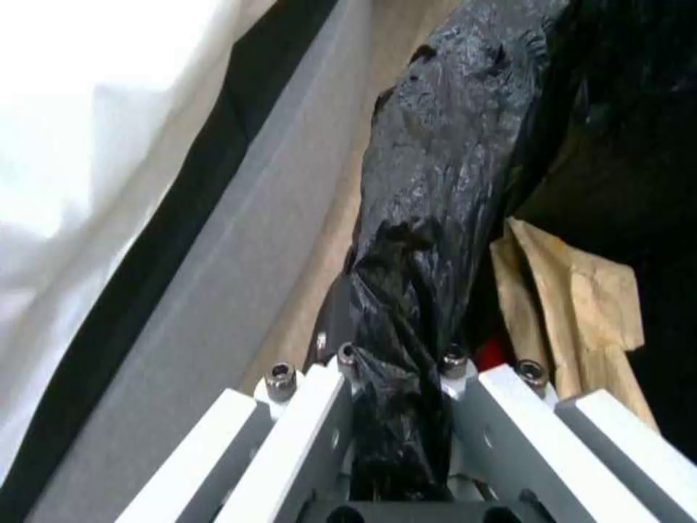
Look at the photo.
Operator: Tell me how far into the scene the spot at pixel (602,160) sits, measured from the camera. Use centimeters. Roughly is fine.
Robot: 17 cm
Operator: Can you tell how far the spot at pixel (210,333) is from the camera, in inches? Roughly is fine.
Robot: 17 in
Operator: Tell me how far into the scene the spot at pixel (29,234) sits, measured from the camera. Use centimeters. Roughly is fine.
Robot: 20 cm
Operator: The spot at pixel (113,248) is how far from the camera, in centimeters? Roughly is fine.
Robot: 26 cm
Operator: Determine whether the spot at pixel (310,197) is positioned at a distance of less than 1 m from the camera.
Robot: yep
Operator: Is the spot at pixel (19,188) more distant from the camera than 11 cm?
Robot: yep
